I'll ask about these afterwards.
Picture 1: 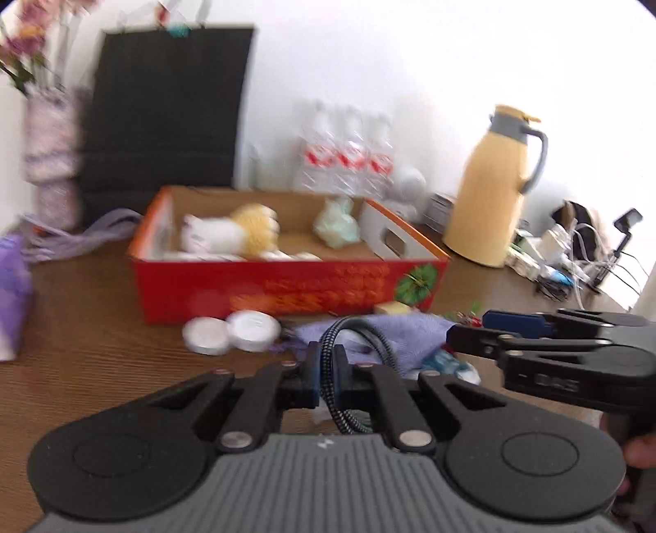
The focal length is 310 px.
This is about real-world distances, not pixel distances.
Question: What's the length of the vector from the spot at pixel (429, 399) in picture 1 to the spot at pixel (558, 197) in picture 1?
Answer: 1167 mm.

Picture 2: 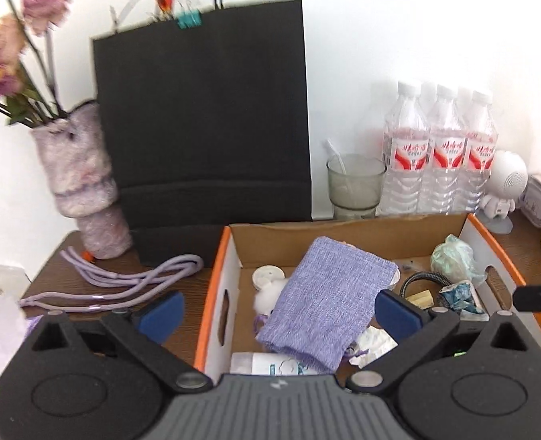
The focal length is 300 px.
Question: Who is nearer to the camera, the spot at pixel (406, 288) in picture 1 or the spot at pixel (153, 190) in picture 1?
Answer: The spot at pixel (406, 288) in picture 1.

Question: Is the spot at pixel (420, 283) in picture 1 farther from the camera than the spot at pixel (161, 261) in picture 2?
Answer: No.

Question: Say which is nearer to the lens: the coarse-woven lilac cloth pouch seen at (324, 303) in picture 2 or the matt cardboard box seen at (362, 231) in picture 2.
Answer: The coarse-woven lilac cloth pouch.

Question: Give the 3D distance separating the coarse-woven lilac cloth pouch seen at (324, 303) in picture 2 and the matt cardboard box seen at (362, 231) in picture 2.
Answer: 131 mm.

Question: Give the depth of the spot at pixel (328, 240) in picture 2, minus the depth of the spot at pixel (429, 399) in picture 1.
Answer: 244 mm.

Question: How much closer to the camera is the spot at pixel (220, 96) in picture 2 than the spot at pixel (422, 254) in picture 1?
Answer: 82 mm.

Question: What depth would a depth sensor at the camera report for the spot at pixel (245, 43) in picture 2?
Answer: 259 mm.

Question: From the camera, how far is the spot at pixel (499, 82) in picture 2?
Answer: 336 mm.

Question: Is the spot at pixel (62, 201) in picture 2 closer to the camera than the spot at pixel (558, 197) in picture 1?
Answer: Yes.

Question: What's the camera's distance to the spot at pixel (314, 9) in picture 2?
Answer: 317 mm.

